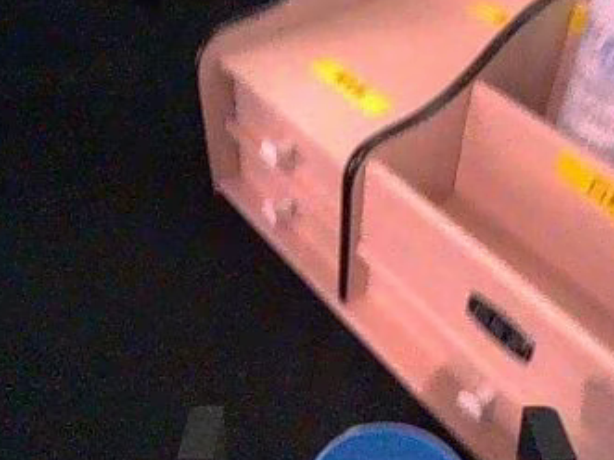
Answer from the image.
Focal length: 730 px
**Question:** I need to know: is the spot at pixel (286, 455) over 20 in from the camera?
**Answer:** No

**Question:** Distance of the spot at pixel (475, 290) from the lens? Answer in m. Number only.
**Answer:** 0.260

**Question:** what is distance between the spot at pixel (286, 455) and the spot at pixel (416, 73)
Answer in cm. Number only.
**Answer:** 18.2

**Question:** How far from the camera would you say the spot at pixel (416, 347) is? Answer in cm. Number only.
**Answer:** 32.5

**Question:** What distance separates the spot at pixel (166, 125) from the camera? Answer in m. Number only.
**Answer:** 0.451

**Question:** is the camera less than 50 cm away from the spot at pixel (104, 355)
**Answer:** Yes

